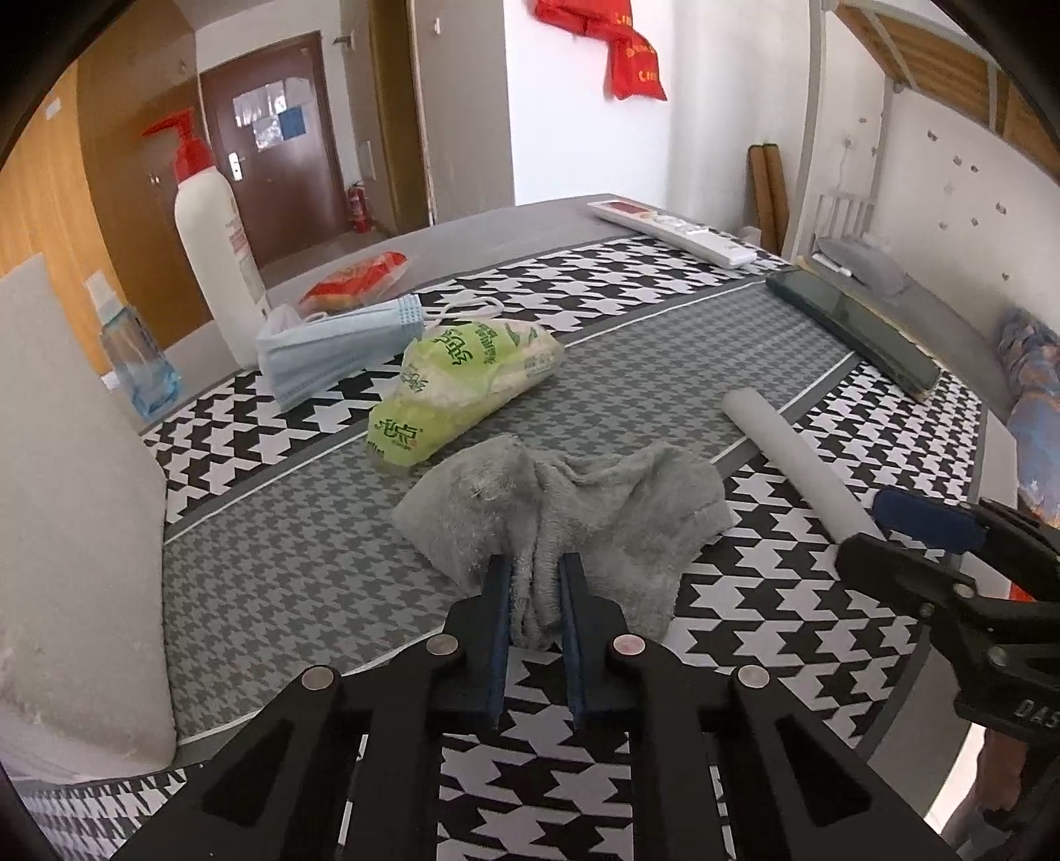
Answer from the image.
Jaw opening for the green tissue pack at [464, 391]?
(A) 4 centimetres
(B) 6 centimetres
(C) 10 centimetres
A
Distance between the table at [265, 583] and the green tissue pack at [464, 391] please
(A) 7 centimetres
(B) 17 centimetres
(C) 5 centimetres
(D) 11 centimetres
D
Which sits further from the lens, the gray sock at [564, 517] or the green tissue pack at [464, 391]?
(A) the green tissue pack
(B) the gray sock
A
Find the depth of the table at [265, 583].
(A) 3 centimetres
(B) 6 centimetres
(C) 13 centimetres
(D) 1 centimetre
C
